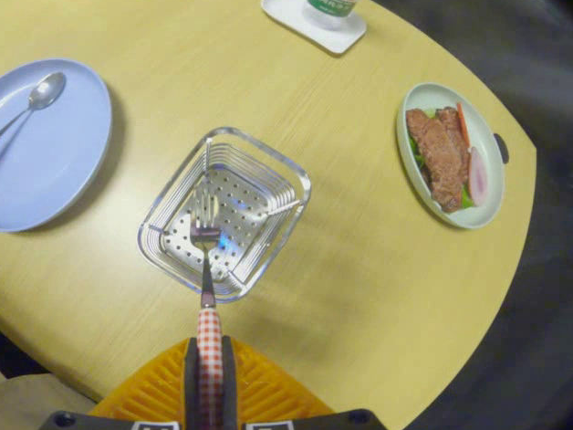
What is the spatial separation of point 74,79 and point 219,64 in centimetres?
16.4

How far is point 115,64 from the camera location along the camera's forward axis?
26.1cm

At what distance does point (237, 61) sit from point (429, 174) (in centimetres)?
25.3

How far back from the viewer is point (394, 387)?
308mm

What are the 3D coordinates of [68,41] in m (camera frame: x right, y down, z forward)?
(-0.259, -0.271, 0.246)

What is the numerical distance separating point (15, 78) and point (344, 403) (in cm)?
59.0

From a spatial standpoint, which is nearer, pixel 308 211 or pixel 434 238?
pixel 308 211

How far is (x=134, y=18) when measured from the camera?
0.891 feet

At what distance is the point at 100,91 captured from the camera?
0.770ft

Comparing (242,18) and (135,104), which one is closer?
(135,104)

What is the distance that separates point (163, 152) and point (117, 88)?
0.363 ft

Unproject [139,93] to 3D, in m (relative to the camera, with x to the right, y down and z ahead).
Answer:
(-0.148, -0.152, 0.266)

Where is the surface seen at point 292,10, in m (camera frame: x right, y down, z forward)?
(0.031, -0.319, 0.318)

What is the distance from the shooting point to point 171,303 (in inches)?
9.89

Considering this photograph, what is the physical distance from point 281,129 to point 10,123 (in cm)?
30.7

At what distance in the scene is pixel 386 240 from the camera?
0.315 m

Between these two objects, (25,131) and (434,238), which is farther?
(434,238)

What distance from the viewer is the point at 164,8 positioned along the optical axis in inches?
11.13

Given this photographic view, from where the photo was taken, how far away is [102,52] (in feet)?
0.847

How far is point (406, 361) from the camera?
1.029ft

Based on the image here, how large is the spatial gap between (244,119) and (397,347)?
0.341m
